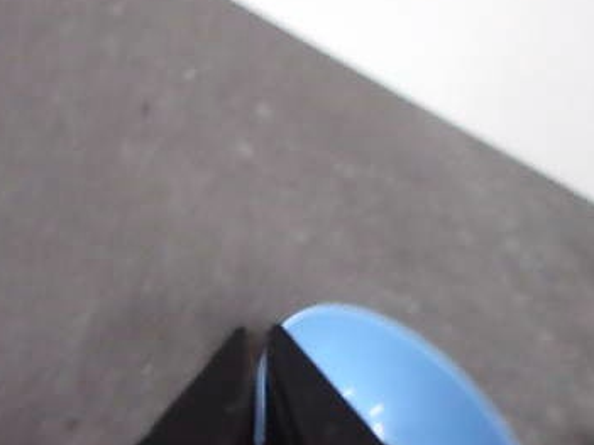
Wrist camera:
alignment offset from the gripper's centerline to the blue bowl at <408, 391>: Right: 6.9 centimeters and down: 15.8 centimeters.
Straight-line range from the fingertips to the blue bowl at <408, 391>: 26.3 centimeters.
